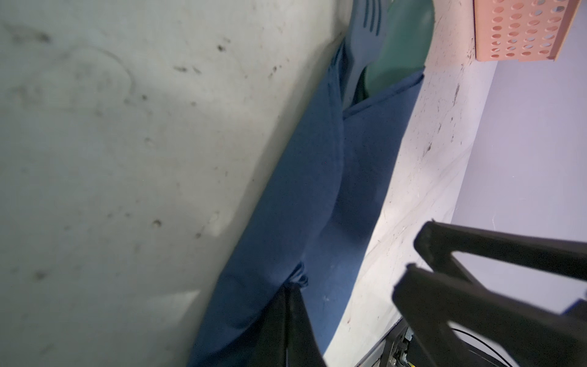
- Which is the closer of the two, the surface at (117, 208) or the surface at (506, 48)?
- the surface at (117, 208)
- Is the surface at (526, 108) less than 100 cm out from the lens? True or false?
- true
- Say the depth of the surface at (97, 45). Use centimetres.
- 4.4 cm
